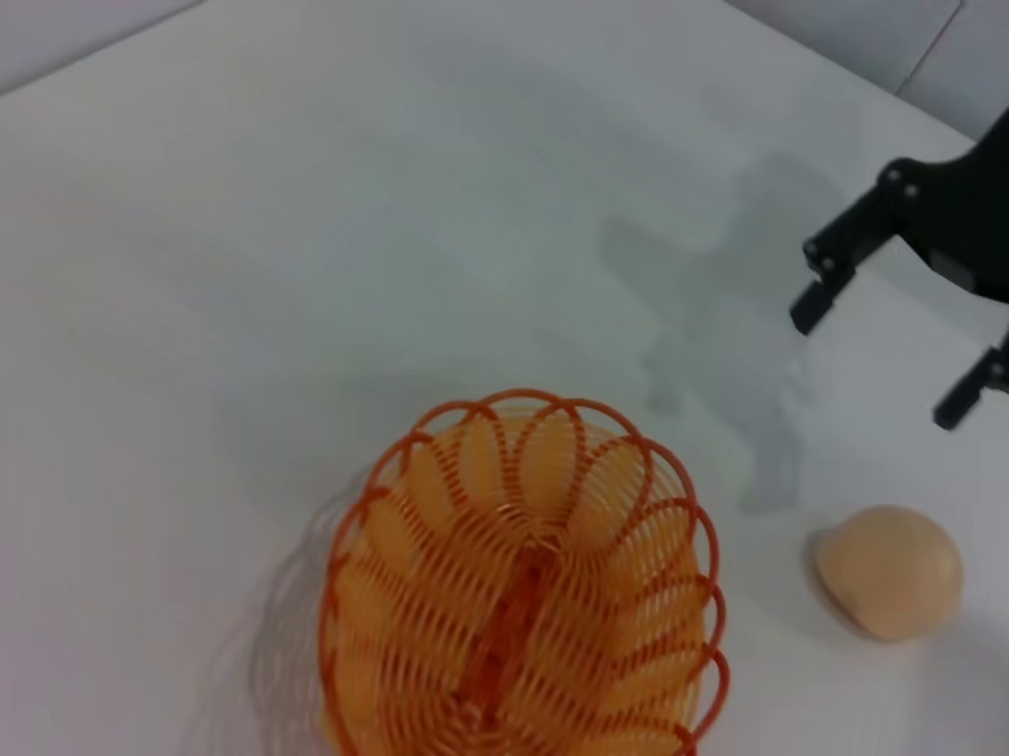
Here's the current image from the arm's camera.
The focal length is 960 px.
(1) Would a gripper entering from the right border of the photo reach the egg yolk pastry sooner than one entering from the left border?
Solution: yes
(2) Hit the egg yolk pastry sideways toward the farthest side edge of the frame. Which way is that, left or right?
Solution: left
